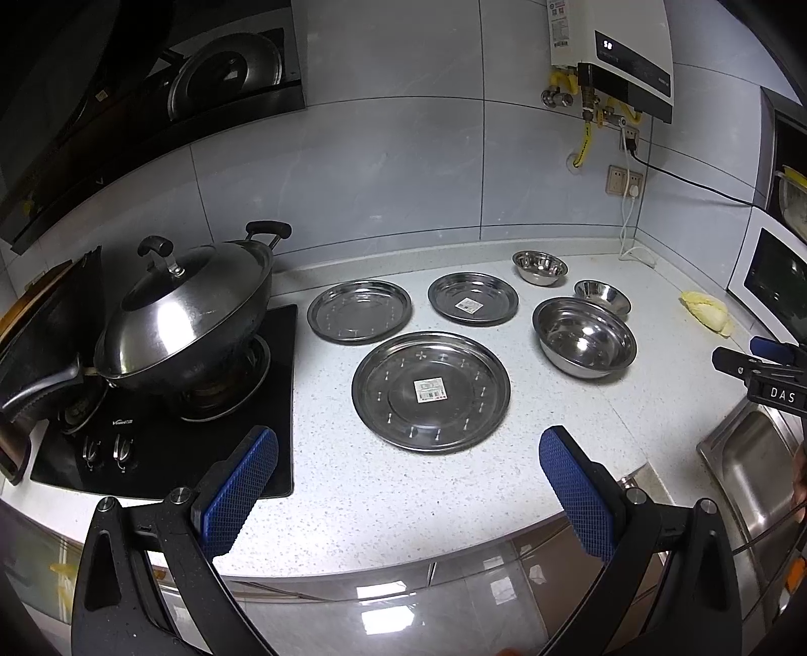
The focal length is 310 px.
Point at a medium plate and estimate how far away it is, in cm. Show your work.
Location: (359, 311)
Endpoints: (307, 317), (412, 308)
Apparent span = √((412 - 307)² + (317 - 308)²) = 105 px
Actual span ≈ 19.6 cm
Distance = focal length × actual span / apparent span = 310 × 19.6 / 105 = 57.9 cm
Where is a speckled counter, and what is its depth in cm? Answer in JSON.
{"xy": [384, 485], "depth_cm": 31.8}
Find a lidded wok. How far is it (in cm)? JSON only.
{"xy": [184, 323], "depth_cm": 27.7}
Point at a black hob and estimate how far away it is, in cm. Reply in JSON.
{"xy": [152, 434], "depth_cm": 35.2}
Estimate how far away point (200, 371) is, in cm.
30.3
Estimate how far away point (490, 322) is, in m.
0.530
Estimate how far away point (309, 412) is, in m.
0.401
